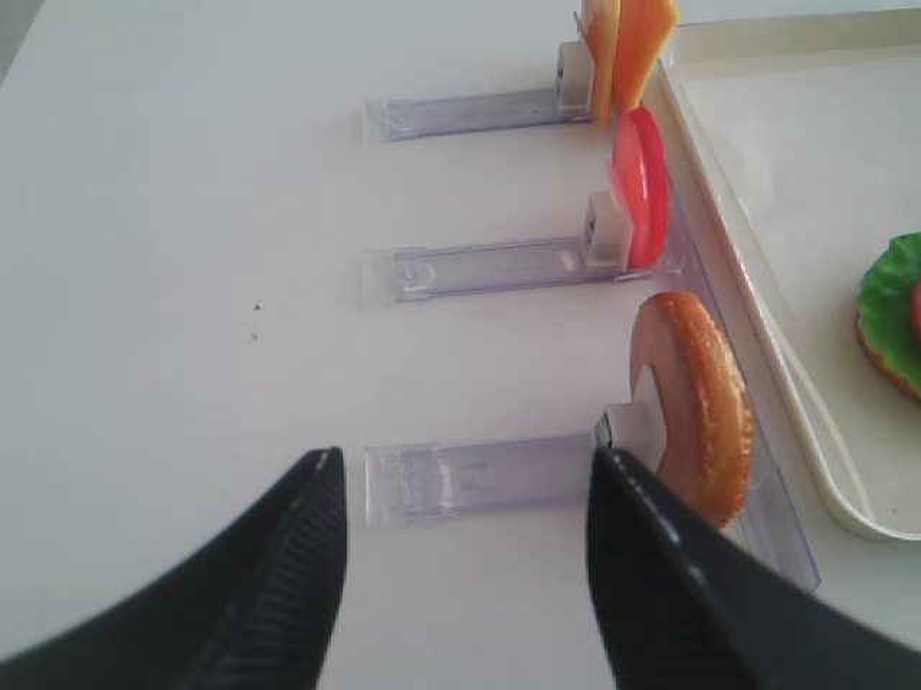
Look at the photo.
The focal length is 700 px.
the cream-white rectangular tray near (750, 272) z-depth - 15.4 in
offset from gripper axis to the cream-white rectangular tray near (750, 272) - right by 6.3 in and down by 2.0 in
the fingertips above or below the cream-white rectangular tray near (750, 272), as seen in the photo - below
